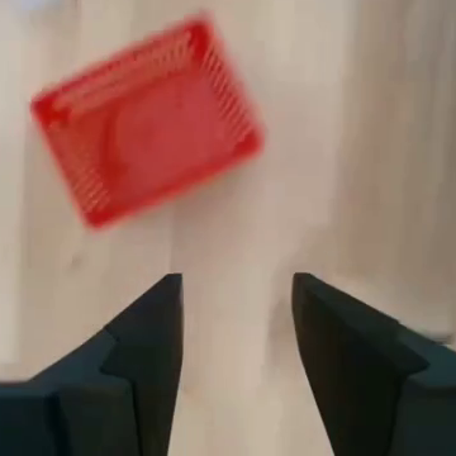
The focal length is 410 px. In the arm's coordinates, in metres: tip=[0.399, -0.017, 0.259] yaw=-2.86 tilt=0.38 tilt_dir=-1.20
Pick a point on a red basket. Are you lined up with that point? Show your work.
Red basket: at (148, 124)
Spot straight below the gripper: (224, 254)
Offset right in the image ≈ -0.067 m
Offset up in the image ≈ 0.115 m
Image right, in the arm's axes = (cos(yaw), sin(yaw)) = (cos(-2.86), sin(-2.86)) = (-0.961, -0.278)
Image up, in the arm's axes = (-sin(yaw), cos(yaw)) = (0.278, -0.961)
Move = offset right × image right + offset up × image up = -0.067 × (-0.961, -0.278) + 0.115 × (0.278, -0.961) = (0.096, -0.092) m
Target = tip + move = (0.399, -0.017) + (0.096, -0.092) = (0.495, -0.109) m
Distance to move = √(0.096² + (-0.092)²) = 0.133 m
Lined up (within 0.02 m)? 0.133 ≥ 0.02, so no
